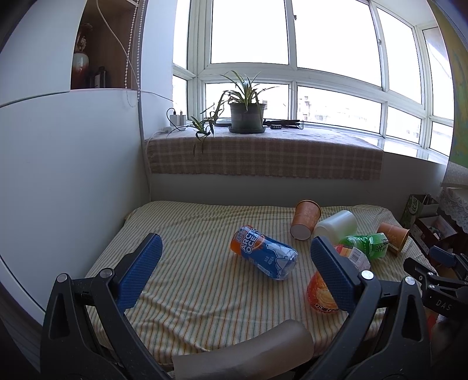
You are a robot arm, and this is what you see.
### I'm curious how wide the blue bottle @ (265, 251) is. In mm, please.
It measures about 58 millimeters.

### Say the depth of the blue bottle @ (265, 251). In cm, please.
Depth: 29.4 centimeters.

